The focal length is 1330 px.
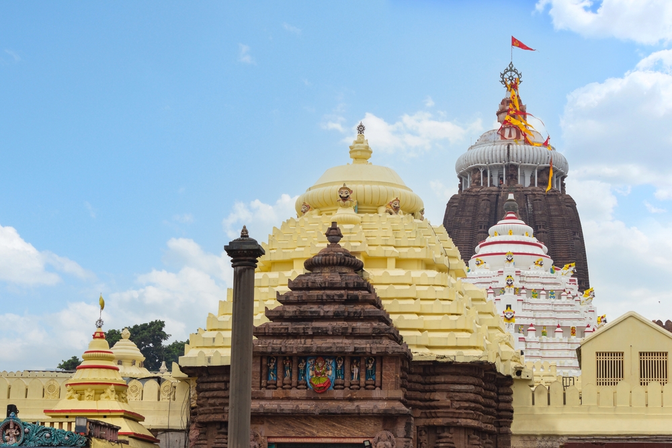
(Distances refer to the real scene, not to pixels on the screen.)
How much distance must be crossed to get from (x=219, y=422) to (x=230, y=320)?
10.5 ft

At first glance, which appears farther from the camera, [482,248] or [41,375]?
[482,248]

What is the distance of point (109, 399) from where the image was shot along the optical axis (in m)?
37.2

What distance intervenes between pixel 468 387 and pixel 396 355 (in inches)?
130

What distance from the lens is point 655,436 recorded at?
3747cm

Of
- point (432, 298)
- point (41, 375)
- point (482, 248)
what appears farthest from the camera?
point (482, 248)

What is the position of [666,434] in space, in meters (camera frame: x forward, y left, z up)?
(37.41, -9.29, -5.94)

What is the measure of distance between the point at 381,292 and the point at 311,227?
4302 mm

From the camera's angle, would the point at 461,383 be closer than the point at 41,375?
Yes

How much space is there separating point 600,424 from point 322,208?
1147 cm

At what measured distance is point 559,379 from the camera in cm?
4644

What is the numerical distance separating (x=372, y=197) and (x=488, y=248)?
112 feet

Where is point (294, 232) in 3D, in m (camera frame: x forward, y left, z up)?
(40.88, 1.29, -0.27)

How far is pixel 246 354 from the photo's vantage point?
76.3 feet

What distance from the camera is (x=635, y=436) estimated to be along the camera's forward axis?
1478 inches

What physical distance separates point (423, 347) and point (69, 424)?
9.54 meters

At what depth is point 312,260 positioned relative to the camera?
34875mm

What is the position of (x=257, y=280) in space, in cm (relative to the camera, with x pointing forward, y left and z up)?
(3853, 227, -164)

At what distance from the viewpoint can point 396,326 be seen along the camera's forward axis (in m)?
35.8

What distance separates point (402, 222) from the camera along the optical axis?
131ft

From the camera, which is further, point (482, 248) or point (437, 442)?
point (482, 248)

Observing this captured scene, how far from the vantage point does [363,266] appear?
118 ft

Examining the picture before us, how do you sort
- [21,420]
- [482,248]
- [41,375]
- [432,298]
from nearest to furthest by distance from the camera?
1. [21,420]
2. [432,298]
3. [41,375]
4. [482,248]
